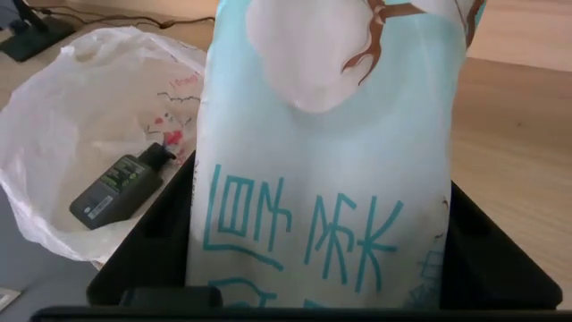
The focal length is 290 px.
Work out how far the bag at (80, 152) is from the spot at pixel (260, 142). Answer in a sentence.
The spot at pixel (260, 142) lies at a distance from the bag at (80, 152) of about 45.2cm.

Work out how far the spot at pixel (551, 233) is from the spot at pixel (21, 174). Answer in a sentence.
The spot at pixel (21, 174) lies at a distance from the spot at pixel (551, 233) of about 53.8cm.

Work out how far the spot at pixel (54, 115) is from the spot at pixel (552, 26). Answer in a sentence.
The spot at pixel (552, 26) lies at a distance from the spot at pixel (54, 115) of about 61.2cm.

